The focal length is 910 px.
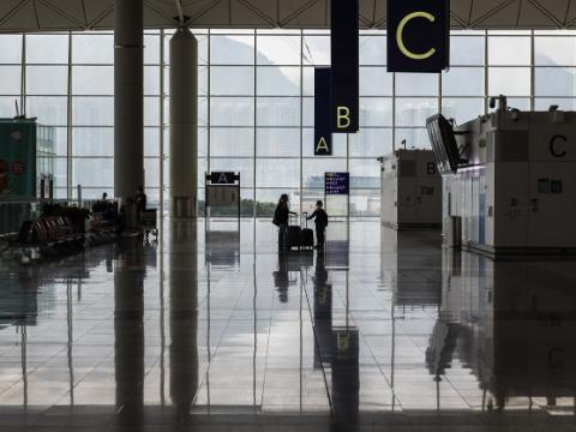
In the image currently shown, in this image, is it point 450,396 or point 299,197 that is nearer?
point 450,396

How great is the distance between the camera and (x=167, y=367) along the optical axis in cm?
799

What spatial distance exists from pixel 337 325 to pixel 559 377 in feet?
11.2

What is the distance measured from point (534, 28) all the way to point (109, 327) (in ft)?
139

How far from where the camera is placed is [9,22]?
49.6m

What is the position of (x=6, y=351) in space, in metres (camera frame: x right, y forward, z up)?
(-2.71, 8.87, -1.30)

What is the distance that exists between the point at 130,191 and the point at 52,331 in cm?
2377

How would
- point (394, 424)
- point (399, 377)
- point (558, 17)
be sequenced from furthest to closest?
point (558, 17) → point (399, 377) → point (394, 424)

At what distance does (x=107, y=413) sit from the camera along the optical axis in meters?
6.40

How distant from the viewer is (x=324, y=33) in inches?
1971

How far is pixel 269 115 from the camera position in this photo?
1956 inches

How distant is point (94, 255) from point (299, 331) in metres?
13.8

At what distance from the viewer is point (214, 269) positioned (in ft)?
61.0

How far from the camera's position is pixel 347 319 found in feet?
36.0

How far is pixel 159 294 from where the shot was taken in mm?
13829

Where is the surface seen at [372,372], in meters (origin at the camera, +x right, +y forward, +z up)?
(0.72, 7.75, -1.34)

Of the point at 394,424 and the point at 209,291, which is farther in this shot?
the point at 209,291

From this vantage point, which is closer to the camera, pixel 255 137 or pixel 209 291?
pixel 209 291

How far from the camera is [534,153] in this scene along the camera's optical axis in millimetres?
23097

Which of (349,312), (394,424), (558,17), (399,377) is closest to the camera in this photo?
(394,424)

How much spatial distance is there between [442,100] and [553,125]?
2665 cm

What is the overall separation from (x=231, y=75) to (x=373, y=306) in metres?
39.2

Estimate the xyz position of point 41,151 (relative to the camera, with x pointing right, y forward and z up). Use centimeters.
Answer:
(-899, 3360, 234)
